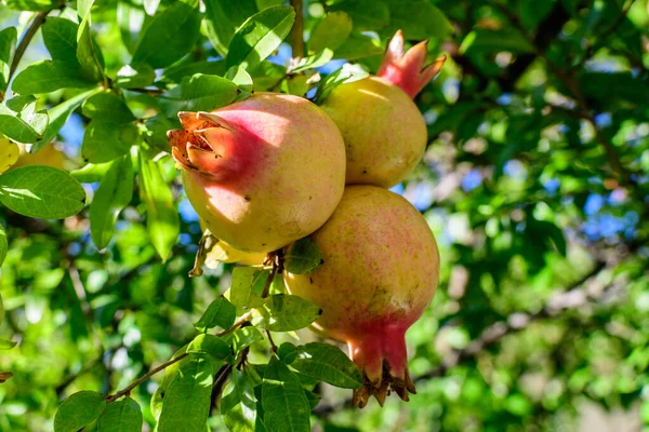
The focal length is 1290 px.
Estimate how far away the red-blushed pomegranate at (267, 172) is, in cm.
53.1
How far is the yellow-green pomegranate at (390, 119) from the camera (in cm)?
59.0
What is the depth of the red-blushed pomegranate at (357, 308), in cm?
56.0
